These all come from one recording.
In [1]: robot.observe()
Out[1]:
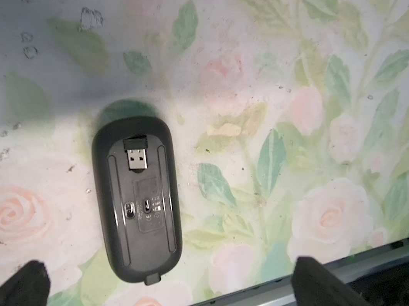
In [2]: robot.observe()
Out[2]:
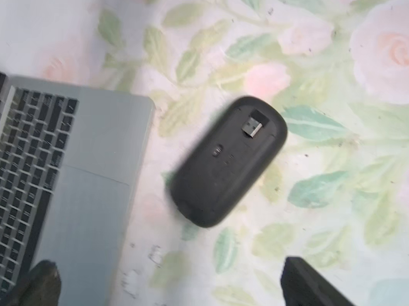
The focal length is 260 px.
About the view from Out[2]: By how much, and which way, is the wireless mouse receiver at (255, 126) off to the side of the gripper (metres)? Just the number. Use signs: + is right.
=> +0.069
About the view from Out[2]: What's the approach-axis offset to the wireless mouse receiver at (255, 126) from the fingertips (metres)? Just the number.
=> 0.123
